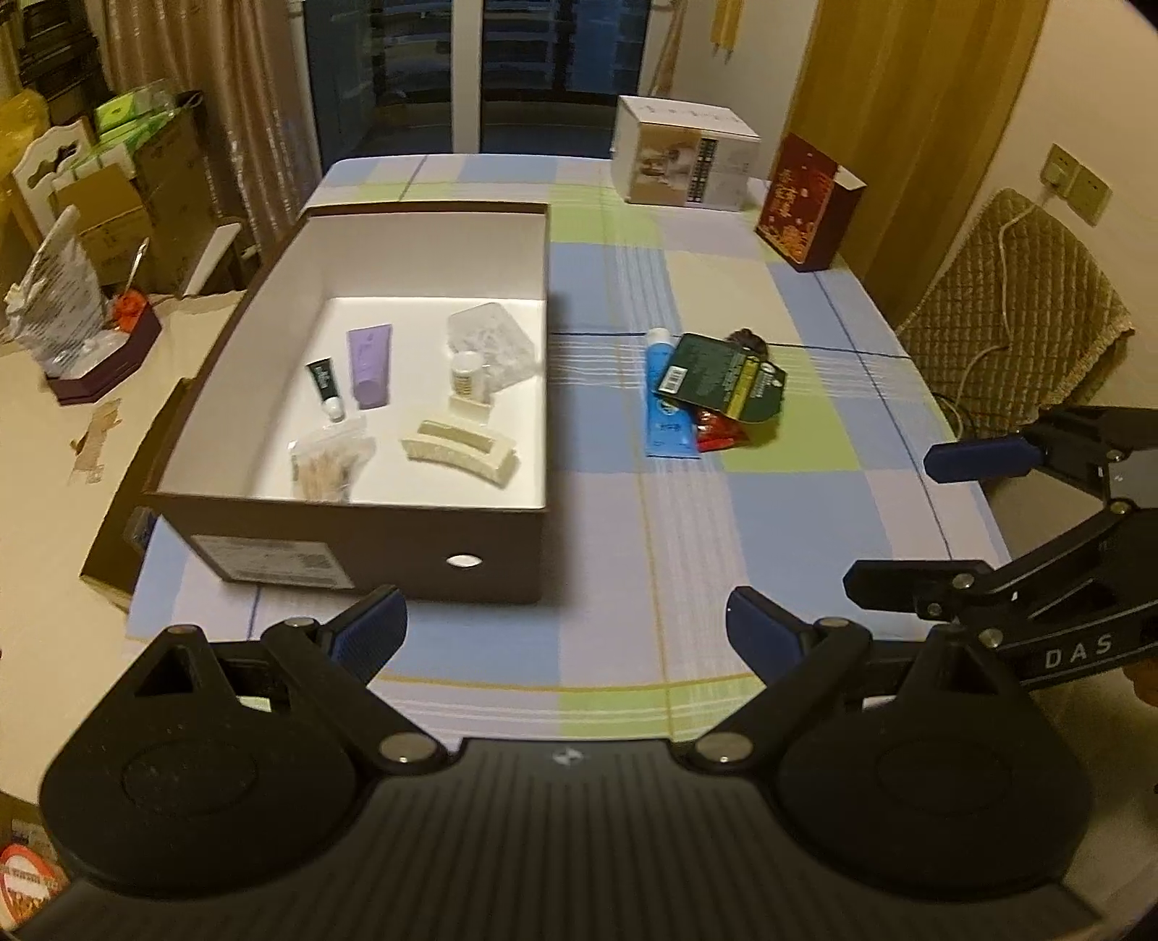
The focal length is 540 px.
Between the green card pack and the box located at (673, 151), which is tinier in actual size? the green card pack
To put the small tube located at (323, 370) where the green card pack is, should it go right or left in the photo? right
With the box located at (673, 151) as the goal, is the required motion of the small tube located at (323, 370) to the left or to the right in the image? right
